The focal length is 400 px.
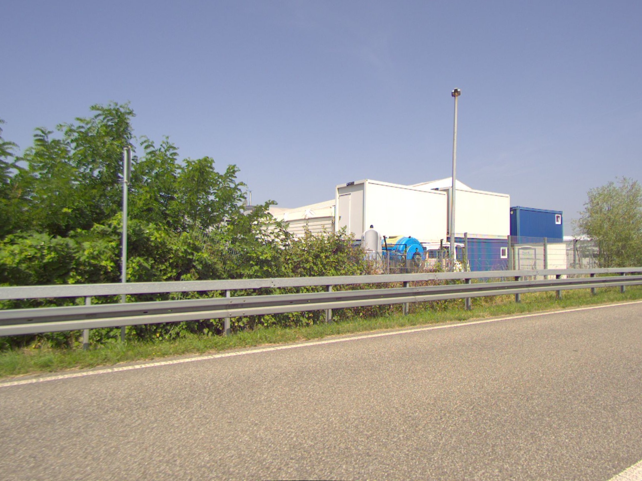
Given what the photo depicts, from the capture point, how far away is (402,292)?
811 centimetres

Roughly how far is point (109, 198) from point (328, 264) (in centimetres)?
484

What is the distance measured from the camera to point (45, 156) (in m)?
7.66

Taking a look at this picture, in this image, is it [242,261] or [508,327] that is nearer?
[508,327]

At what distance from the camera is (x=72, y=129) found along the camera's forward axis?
717 centimetres

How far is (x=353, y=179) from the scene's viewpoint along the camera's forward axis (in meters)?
19.8

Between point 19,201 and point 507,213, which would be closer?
point 19,201

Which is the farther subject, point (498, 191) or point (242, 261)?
point (498, 191)

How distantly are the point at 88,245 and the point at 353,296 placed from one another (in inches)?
179

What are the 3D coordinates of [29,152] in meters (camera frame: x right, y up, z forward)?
(-5.84, 1.71, 7.73)

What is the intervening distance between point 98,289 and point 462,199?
2166 centimetres

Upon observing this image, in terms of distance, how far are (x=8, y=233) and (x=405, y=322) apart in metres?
7.49

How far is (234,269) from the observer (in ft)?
27.1

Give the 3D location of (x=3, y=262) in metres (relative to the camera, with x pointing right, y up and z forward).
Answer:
(-4.90, -0.33, 5.93)

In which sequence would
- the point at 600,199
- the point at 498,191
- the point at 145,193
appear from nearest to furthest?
1. the point at 145,193
2. the point at 600,199
3. the point at 498,191

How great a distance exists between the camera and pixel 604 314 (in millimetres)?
8833

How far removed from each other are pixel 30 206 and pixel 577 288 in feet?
52.1

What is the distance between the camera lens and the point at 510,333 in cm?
673

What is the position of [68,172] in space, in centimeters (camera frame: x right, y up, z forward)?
(-451, 117, 690)

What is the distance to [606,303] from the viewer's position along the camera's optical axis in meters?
10.5

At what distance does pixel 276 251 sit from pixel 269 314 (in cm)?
124

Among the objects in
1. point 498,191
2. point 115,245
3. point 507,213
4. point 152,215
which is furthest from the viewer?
point 507,213

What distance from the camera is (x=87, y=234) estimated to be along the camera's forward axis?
683cm
